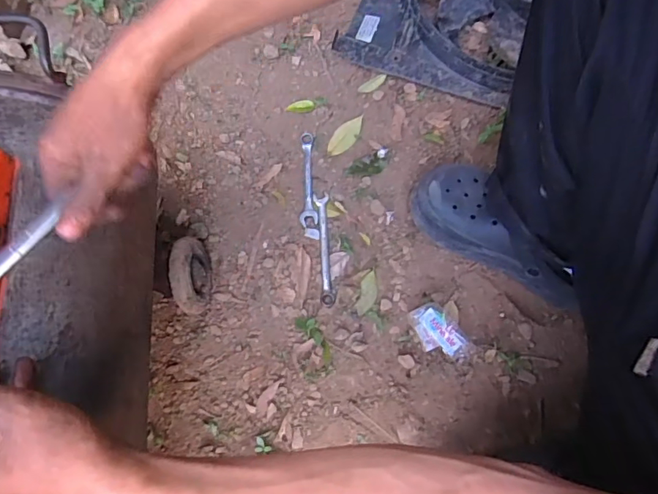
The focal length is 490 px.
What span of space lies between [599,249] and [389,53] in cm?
48.0

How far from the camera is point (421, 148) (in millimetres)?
730

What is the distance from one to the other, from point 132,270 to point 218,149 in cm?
32.5

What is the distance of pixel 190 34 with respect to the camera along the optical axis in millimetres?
323

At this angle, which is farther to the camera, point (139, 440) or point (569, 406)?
point (569, 406)

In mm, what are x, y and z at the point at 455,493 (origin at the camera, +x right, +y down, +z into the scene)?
(73, 142, 284)

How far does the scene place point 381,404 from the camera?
60.6cm

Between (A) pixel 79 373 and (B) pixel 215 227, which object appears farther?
(B) pixel 215 227

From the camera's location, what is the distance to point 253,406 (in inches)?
23.76

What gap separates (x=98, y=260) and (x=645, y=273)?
0.44 meters

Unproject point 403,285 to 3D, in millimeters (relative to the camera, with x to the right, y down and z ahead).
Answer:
(100, 51, 660)

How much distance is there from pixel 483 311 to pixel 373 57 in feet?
1.39

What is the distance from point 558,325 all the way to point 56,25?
2.882ft

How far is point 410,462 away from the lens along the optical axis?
0.972ft

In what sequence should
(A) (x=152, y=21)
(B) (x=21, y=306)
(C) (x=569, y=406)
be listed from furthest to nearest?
(C) (x=569, y=406) > (B) (x=21, y=306) > (A) (x=152, y=21)

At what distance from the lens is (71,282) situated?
1.265 ft

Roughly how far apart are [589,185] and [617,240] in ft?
0.16

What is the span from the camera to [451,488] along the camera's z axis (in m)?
0.29

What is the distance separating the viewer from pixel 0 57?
751 millimetres

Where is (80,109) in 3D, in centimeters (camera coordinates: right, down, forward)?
(-16.2, -9.0, 31.8)

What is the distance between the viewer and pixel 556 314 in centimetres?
64.7

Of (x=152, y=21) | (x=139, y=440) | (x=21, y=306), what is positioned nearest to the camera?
(x=152, y=21)

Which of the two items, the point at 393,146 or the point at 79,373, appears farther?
the point at 393,146
